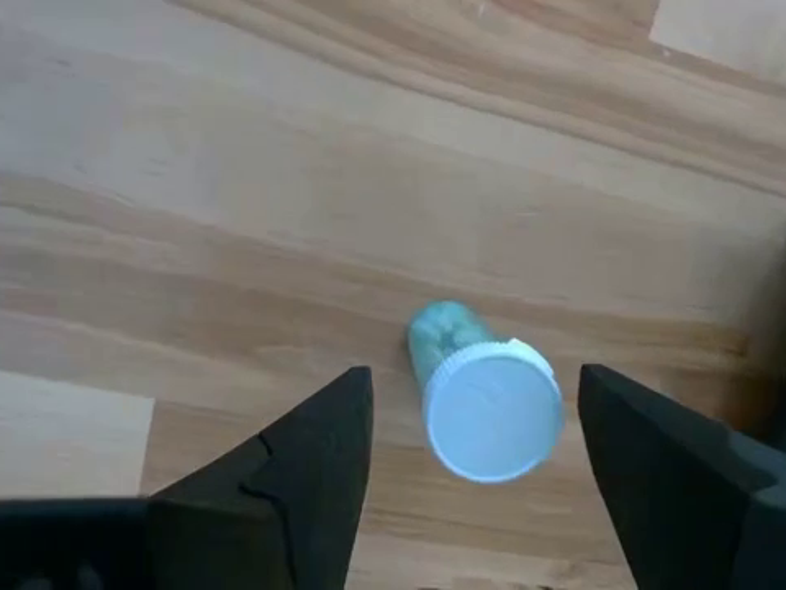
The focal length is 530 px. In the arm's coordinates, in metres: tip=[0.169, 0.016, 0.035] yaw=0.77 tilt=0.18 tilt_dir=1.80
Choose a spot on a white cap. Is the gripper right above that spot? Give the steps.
White cap: pixel (490, 410)
Where the gripper would land: (487, 386)
Gap right in the image ≈ -0.001 m
Gap up in the image ≈ -0.001 m
Image right, in the arm's axes = (cos(yaw), sin(yaw)) = (cos(0.77), sin(0.77)) = (0.718, 0.696)
Image up, in the arm's axes = (-sin(yaw), cos(yaw)) = (-0.696, 0.718)
Move = gap right * image right + gap up * image up = -0.001 * (0.718, 0.696) + (-0.001) * (-0.696, 0.718) = (0.000, -0.001) m
Target = tip + move = (0.169, 0.016) + (0.000, -0.001) = (0.169, 0.015) m
Length of the move = sqrt(0.000^2 + (-0.001)^2) = 0.001 m
Lined up (within 0.02 m)? 0.001 < 0.02, so yes
